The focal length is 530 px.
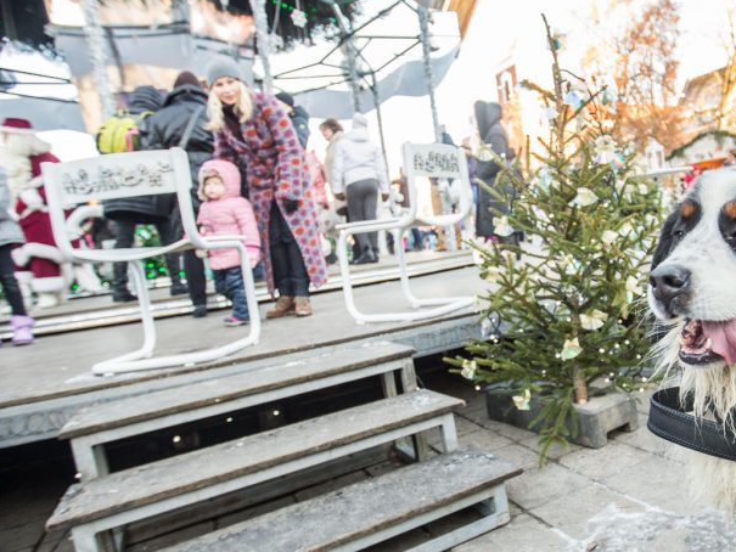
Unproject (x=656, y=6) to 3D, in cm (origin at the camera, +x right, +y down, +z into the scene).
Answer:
(1376, -1277, 2445)

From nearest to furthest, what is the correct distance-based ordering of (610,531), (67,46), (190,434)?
1. (610,531)
2. (190,434)
3. (67,46)

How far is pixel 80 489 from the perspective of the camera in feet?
7.10

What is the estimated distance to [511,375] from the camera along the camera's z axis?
117 inches

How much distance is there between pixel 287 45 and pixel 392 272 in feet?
28.7

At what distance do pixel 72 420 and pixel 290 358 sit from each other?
1042mm

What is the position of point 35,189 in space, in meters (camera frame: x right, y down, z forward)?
(-3.67, -0.95, 6.62)

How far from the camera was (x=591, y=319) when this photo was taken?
2607 millimetres

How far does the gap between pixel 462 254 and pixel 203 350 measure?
6653 millimetres

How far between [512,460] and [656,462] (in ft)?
2.43

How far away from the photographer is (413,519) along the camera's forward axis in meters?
2.04

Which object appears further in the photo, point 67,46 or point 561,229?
point 67,46

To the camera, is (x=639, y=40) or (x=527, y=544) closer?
(x=527, y=544)

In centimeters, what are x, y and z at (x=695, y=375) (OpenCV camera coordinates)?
(92, 28, 136)

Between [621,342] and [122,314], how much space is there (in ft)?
17.3

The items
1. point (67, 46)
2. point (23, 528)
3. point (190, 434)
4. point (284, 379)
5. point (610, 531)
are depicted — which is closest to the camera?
point (610, 531)

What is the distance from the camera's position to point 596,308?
278 cm

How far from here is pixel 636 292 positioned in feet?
8.35

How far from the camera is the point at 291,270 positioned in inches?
185

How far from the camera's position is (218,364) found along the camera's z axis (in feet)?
9.58

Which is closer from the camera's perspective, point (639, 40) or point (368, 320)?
point (368, 320)

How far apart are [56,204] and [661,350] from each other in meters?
3.00

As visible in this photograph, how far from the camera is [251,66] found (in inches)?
459
